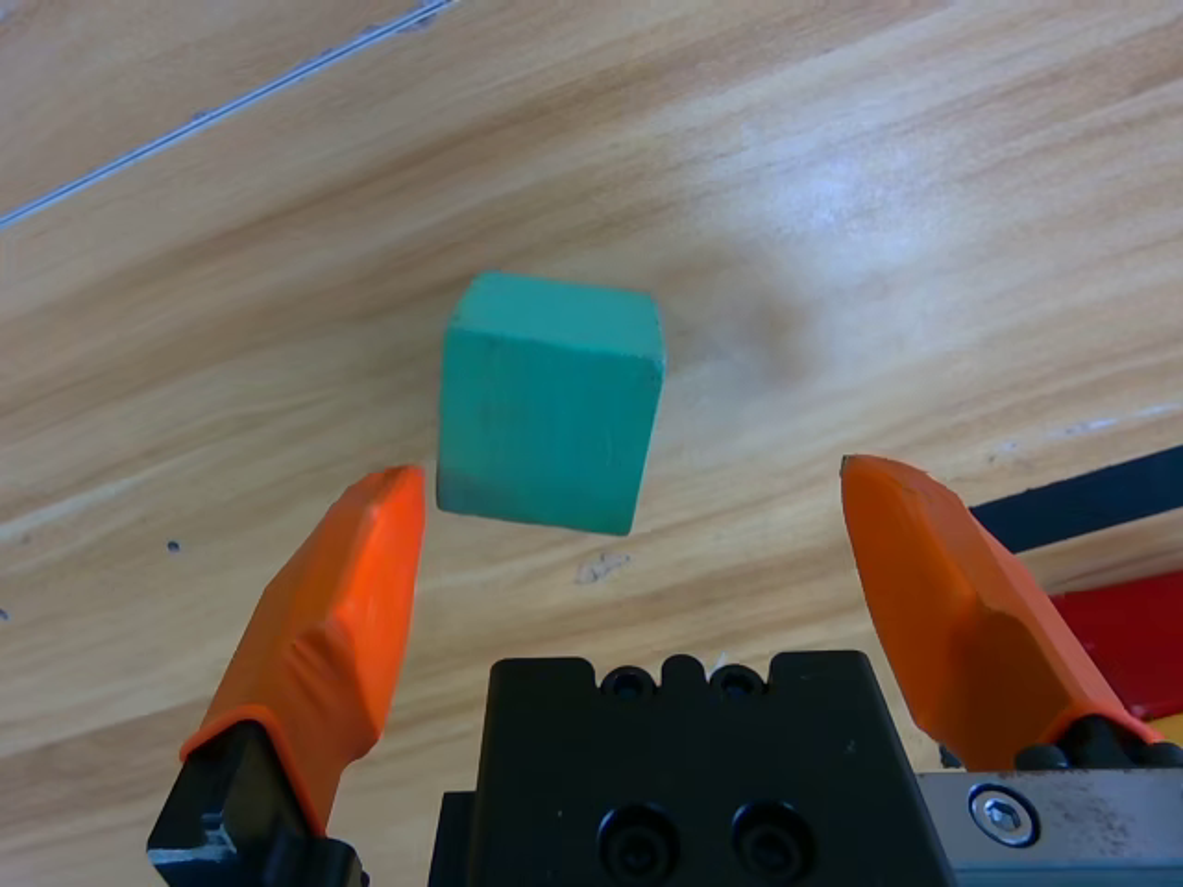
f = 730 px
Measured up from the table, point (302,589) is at 86 mm.
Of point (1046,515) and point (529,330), point (529,330) is higher.
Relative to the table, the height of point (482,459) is 41 mm.
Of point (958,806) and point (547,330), point (547,330) is lower.
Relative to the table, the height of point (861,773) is 120 mm.
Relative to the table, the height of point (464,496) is 40 mm.
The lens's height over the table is 164 mm.
